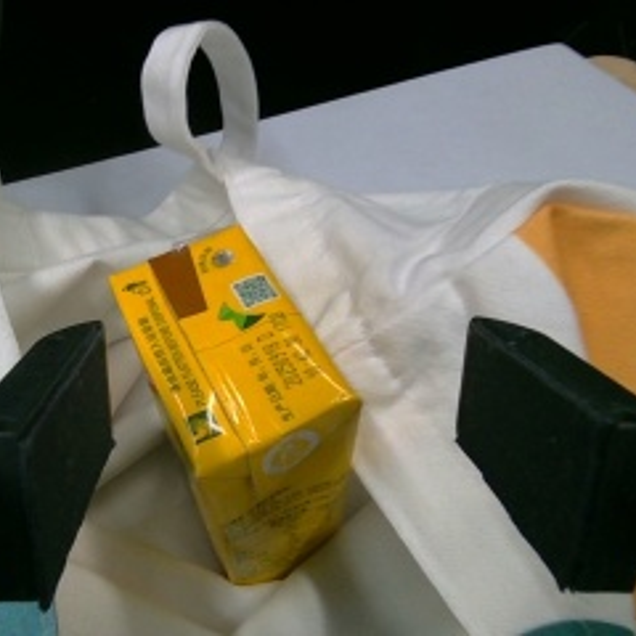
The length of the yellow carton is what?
3.9 inches

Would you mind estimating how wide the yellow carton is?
1.5 inches

